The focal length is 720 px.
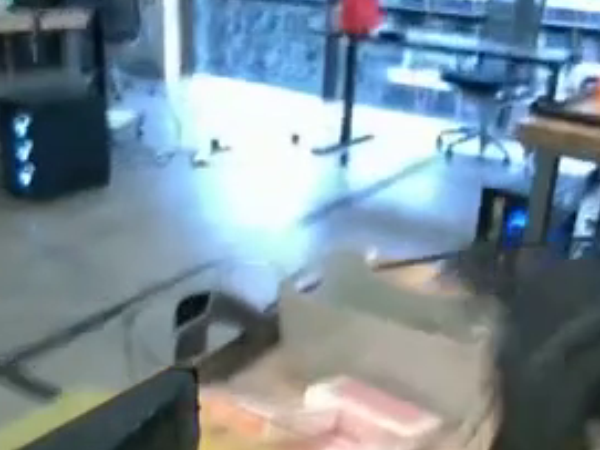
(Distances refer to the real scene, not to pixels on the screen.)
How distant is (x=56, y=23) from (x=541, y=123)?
284.6 centimetres

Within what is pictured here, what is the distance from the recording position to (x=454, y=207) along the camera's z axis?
3.91 meters

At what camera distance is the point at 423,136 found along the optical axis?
5011 millimetres

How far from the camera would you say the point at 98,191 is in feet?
12.55

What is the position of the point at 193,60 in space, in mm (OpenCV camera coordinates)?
(-828, -1292, 5888)

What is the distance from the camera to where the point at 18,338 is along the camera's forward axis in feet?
7.77

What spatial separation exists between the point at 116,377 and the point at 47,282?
780 millimetres

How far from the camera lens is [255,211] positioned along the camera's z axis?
365.1 centimetres

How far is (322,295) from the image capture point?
2.329 ft

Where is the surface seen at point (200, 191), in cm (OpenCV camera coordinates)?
(-52.1, -17.1, 390.7)

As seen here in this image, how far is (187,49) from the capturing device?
5892mm

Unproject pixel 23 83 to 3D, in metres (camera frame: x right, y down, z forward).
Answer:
(-1.374, -0.701, 3.753)

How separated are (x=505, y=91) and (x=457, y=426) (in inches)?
169.67

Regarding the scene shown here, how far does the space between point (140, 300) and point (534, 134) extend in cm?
152.9

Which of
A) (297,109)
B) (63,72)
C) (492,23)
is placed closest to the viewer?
(63,72)

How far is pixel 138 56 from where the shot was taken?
587.8 cm

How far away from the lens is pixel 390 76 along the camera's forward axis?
4.99 meters

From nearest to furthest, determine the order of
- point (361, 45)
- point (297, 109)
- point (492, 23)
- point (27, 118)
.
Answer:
point (27, 118) → point (492, 23) → point (361, 45) → point (297, 109)

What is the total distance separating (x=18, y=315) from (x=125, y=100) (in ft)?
10.65

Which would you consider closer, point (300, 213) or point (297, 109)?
point (300, 213)

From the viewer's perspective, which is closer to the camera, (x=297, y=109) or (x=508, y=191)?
(x=508, y=191)

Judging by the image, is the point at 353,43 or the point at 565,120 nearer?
the point at 565,120

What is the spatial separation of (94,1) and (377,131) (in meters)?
2.02
